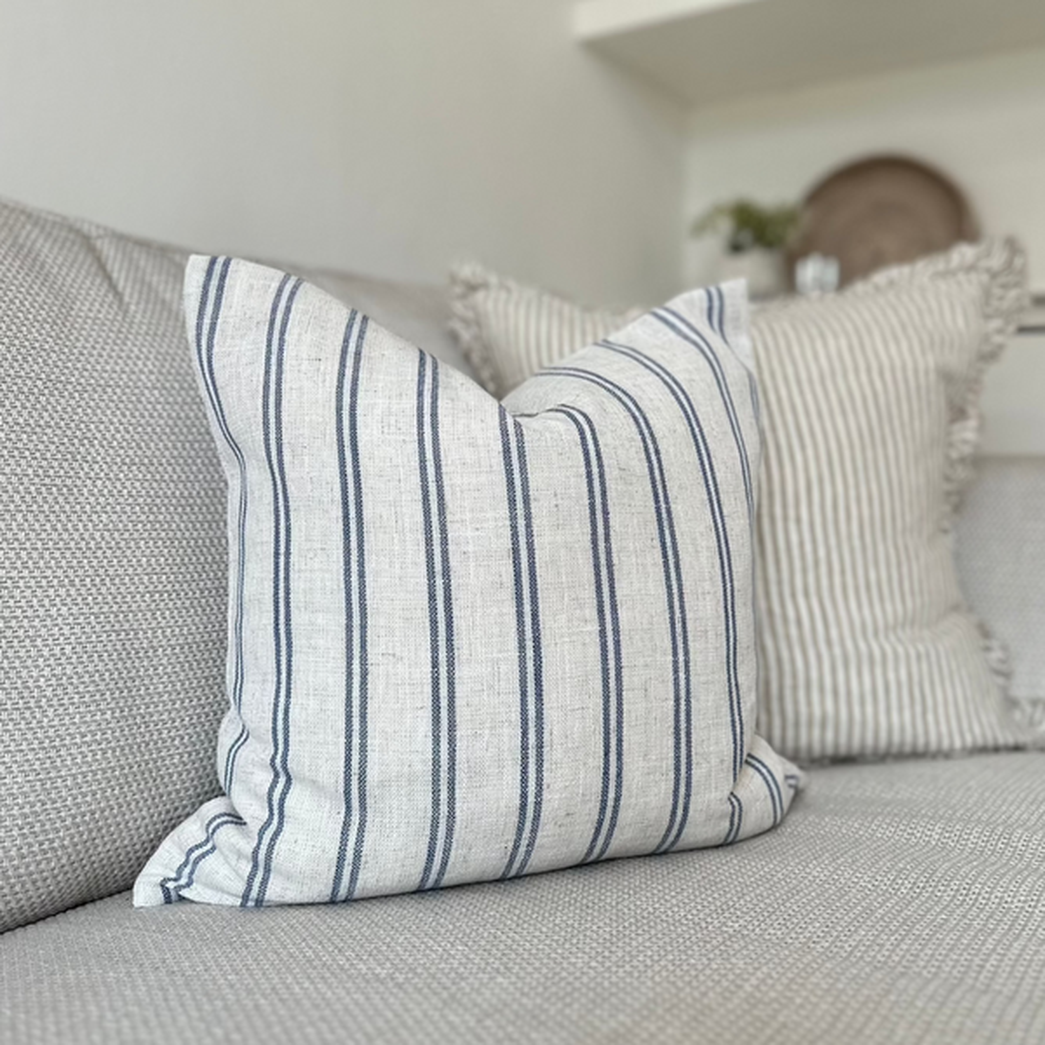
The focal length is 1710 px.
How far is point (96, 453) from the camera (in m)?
1.371
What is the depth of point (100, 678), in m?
1.341
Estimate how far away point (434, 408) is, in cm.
130.2
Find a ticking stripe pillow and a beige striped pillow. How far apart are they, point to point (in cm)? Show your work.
Ticking stripe pillow: at (474, 603), depth: about 128.3 cm
Beige striped pillow: at (847, 492), depth: about 164.8 cm
Offset in the image plane: about 36.1 cm
Depth offset = 164.8 - 128.3 = 36.5 cm
Distance = sqrt(offset in the image plane^2 + depth offset^2) = sqrt(36.1^2 + 36.5^2) = 51.3 cm
